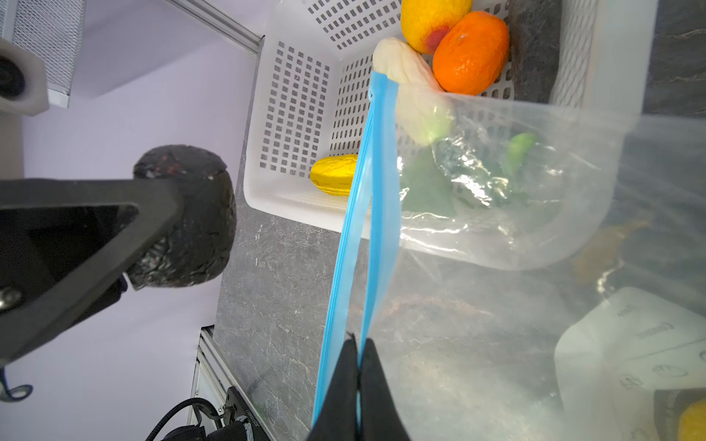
The point at (x=229, y=237) appears at a camera distance of 5.4 inches.
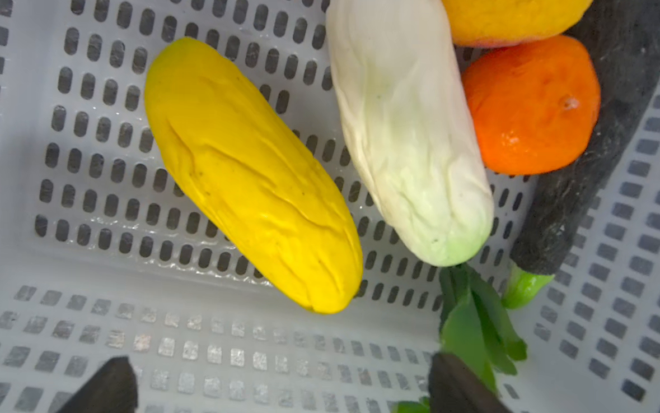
The point at (x=416, y=224) appears at a camera distance of 6.7 inches.
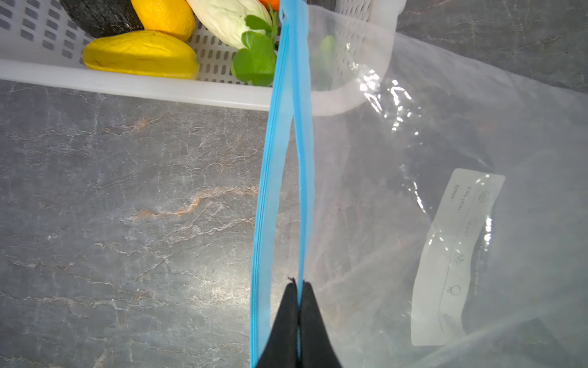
The point at (x=354, y=293) appears at a camera distance of 8.3 inches.
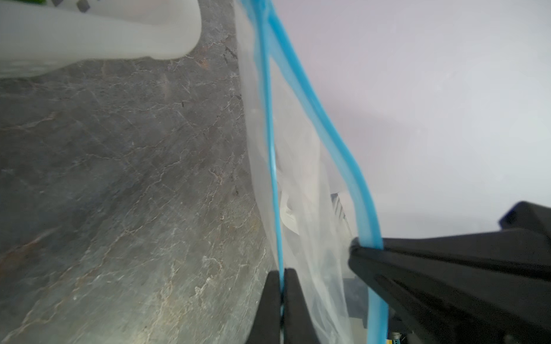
The point at (x=252, y=248) appears at a camera distance of 10.1 inches.
